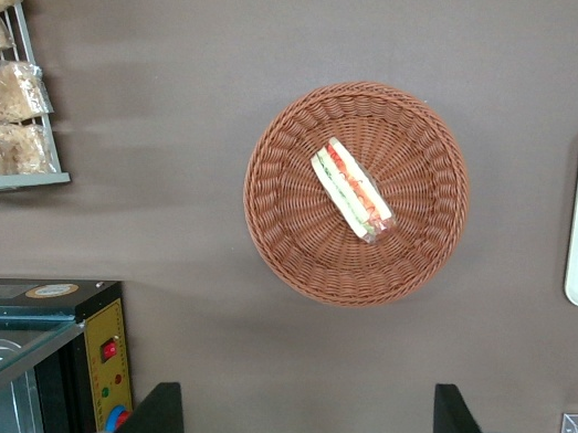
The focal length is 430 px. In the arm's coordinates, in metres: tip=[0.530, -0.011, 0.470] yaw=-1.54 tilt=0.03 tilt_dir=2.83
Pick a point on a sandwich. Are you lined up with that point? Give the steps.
Sandwich: at (351, 191)
Spot straight below the gripper: (336, 228)
Gap right in the picture ≈ 0.022 m
Gap up in the picture ≈ 0.055 m
Picture right, in the arm's axes = (cos(yaw), sin(yaw)) = (cos(-1.54), sin(-1.54)) = (0.031, -1.000)
Picture up, in the arm's axes = (-sin(yaw), cos(yaw)) = (1.000, 0.031)
Move = gap right × picture right + gap up × picture up = 0.022 × (0.031, -1.000) + 0.055 × (1.000, 0.031) = (0.056, -0.020) m
Target = tip + move = (0.530, -0.011) + (0.056, -0.020) = (0.586, -0.031) m
Distance to move = √(0.056² + (-0.020)²) = 0.059 m
Lined up (within 0.02 m)? 0.059 ≥ 0.02, so no
